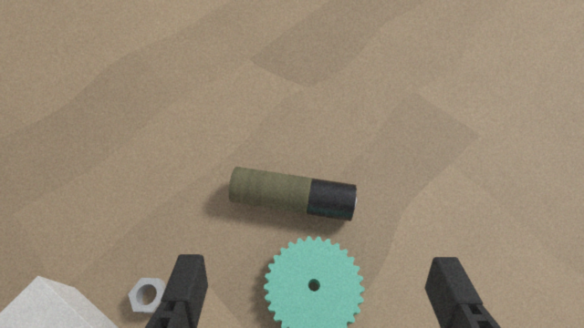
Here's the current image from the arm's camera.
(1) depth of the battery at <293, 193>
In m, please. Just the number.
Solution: 0.189
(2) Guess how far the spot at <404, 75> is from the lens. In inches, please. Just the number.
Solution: 10.1
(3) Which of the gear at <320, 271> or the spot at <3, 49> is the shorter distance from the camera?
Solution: gear at <320, 271>
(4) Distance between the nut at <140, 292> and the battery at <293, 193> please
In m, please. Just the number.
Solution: 0.094
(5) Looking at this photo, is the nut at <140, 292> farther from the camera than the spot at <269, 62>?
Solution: no
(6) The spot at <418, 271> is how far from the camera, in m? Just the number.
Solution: 0.188
